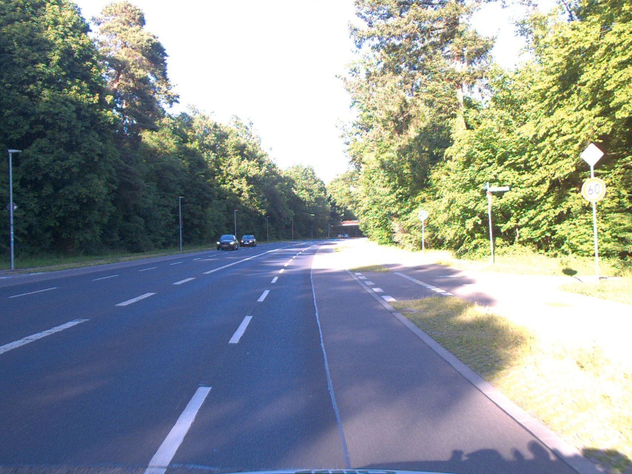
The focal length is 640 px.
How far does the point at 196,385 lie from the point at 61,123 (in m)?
32.6

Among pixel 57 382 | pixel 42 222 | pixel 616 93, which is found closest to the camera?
pixel 57 382

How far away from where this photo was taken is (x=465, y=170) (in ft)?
105

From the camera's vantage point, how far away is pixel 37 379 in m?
6.72

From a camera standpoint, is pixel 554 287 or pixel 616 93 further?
pixel 616 93

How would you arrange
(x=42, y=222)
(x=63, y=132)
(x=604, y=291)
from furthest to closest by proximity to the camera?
1. (x=42, y=222)
2. (x=63, y=132)
3. (x=604, y=291)

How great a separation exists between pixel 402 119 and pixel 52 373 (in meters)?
36.3

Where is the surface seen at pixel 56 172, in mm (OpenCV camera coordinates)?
(-14976, -3579, 36743)

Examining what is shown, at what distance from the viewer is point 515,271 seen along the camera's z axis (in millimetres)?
25018

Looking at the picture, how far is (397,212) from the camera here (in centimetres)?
5144

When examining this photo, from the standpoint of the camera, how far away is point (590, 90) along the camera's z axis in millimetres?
24347

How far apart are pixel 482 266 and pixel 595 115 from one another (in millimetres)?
8472

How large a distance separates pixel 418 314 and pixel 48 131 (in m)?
30.2

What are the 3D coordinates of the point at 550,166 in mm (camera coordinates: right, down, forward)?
(9460, -2694, 25729)

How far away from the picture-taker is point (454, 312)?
1276 centimetres

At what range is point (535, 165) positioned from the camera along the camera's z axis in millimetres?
27268

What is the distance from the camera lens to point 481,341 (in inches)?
365

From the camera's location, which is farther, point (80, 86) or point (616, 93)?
point (80, 86)

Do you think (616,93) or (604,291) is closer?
(604,291)

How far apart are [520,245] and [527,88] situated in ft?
24.1

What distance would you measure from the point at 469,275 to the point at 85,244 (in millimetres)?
31973

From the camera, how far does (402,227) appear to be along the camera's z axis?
184ft

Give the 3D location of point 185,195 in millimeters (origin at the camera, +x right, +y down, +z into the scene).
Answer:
(-15427, -4643, 75080)
